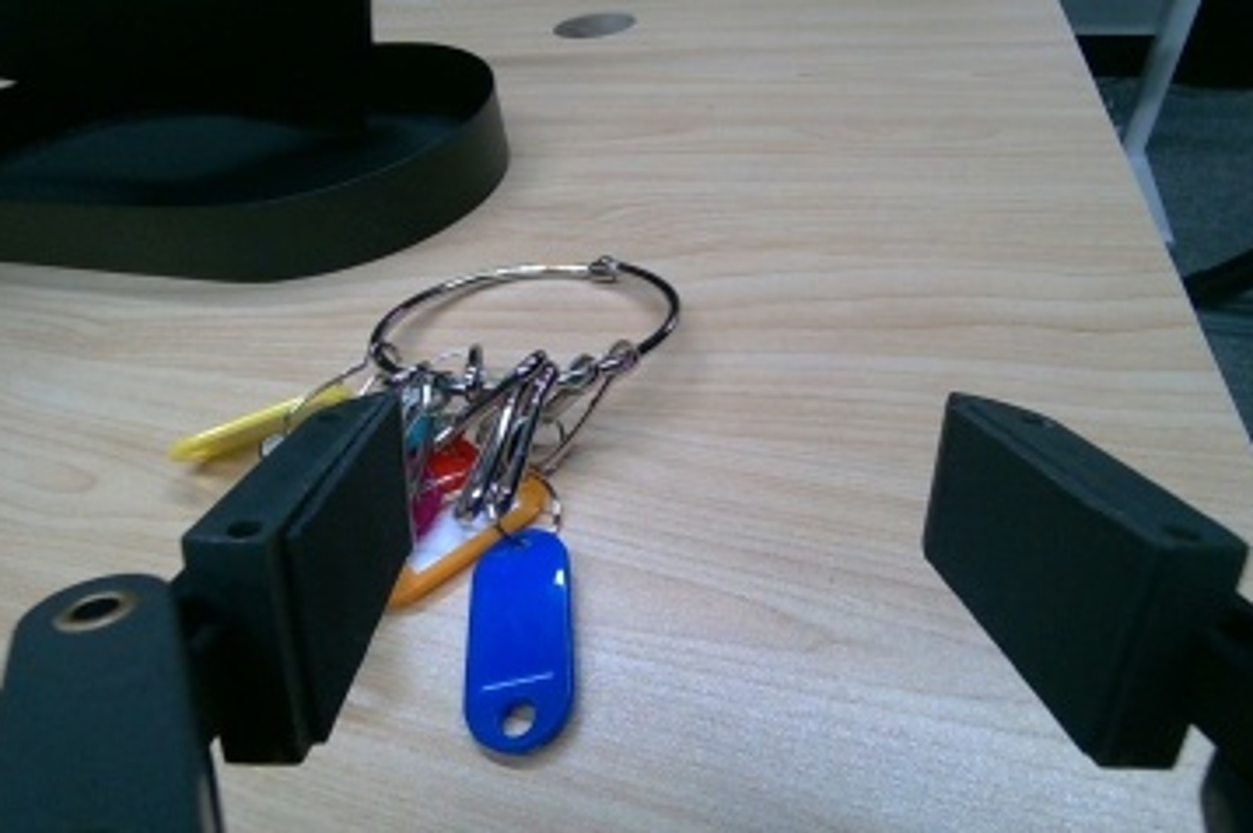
**Question:** Moving the yellow tag at <239, 428> only sideways to close the gap with the blue tag at <516, 635>, does it go left or right?
**Answer:** right

**Question:** After a quarter turn counterclockwise, is the orange tag at <446, 561> above or below the yellow tag at <239, 428>?
**Answer:** above

**Question:** If you crop this photo from the bottom edge upward, is the yellow tag at <239, 428> the last of the two to be cut away, compared with the blue tag at <516, 635>?
**Answer:** yes

